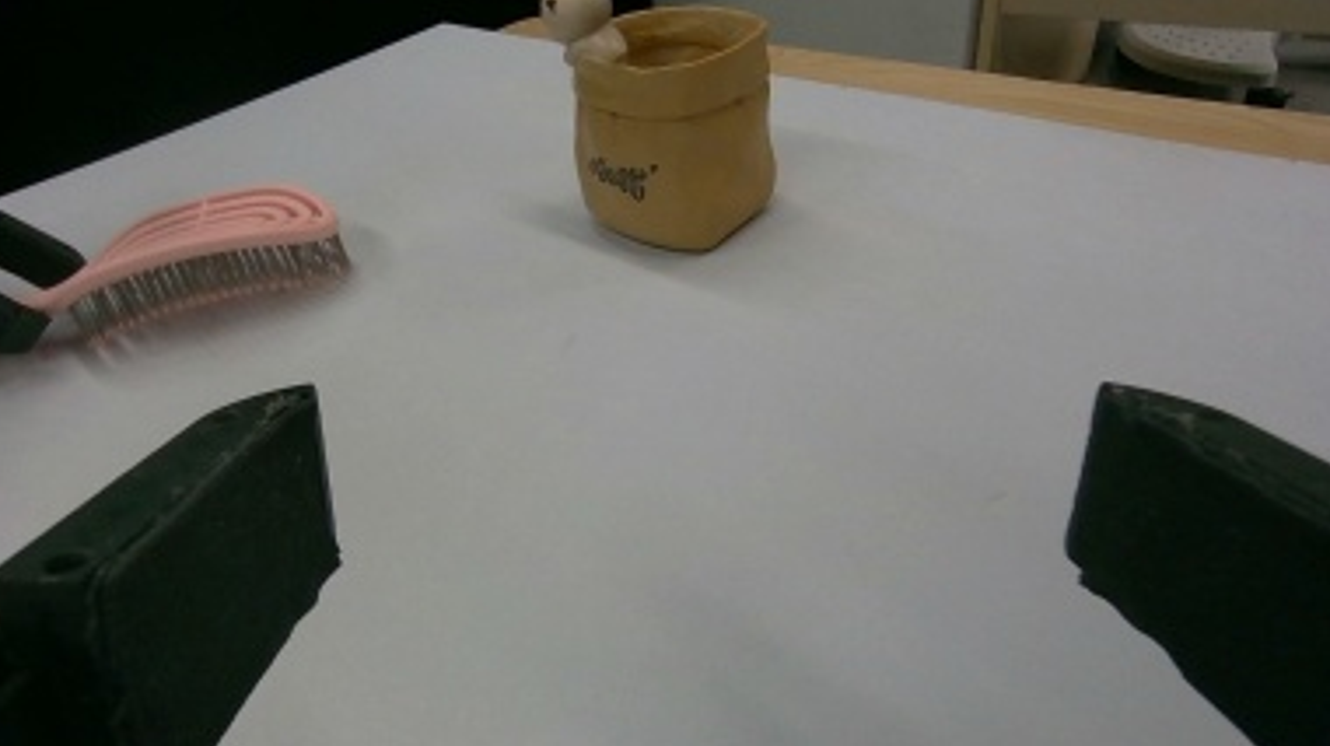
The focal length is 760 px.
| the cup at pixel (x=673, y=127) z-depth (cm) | 27.7 |
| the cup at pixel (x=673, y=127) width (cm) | 7.7 |
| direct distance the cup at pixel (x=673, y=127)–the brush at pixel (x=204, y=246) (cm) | 20.5 |
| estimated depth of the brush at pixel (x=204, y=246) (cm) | 32.2 |
